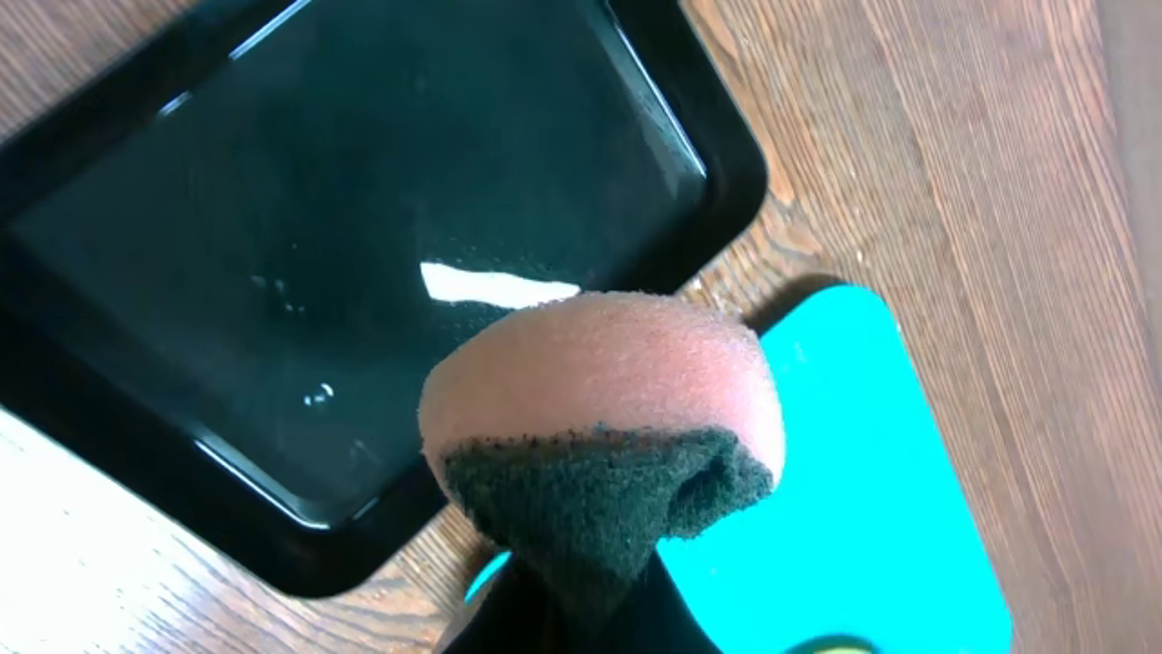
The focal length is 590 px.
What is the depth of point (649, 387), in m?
0.071
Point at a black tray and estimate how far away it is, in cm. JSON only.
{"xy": [333, 148], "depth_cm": 23.3}
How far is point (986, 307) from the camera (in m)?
0.400
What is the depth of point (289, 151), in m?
0.228
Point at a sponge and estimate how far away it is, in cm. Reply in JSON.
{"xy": [603, 426], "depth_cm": 6.7}
